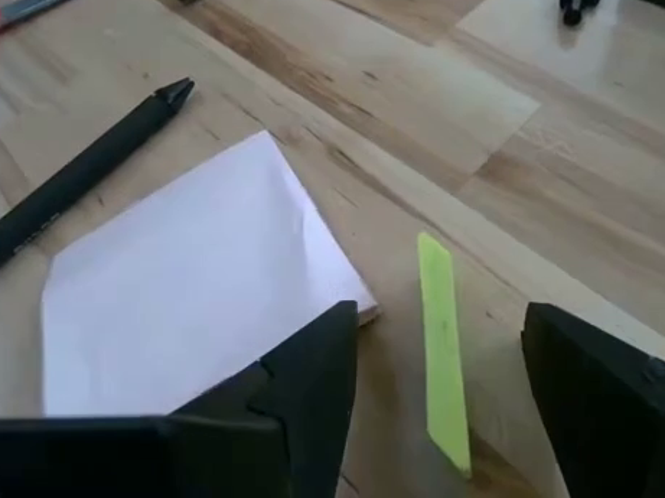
Counting only the direction the gripper points, the dark pen at [29, 217] is ahead of the jaw tips by forty-six millimetres.
To bring the tool in line with the dark pen at [29, 217], nudge it left.
To point straight at the dark pen at [29, 217], the robot's hand shifts in its camera picture up.
